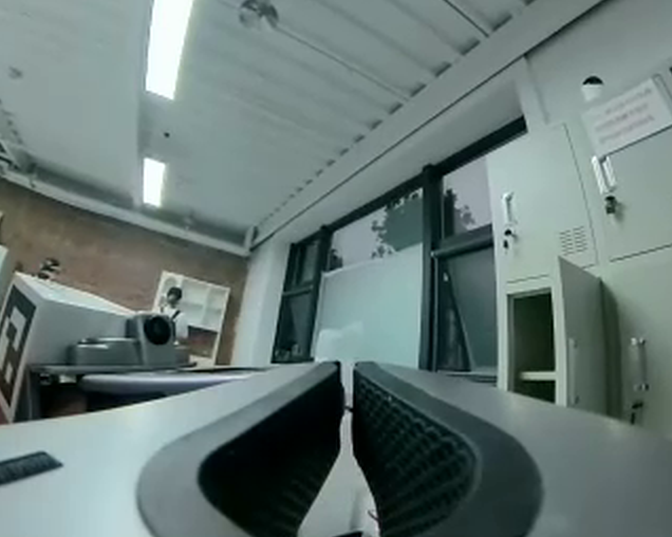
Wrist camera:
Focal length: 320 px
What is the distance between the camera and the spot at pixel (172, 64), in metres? Its depth is about 1.395 m.
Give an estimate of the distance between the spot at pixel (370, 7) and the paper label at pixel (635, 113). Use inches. ~54.1 in
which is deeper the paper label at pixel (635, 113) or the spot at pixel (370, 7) The spot at pixel (370, 7) is farther.
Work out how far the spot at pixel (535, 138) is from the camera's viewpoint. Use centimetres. Its depth is about 77.5 cm.
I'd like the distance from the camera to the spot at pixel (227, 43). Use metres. Close to 1.564 m.
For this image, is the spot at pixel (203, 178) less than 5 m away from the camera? yes
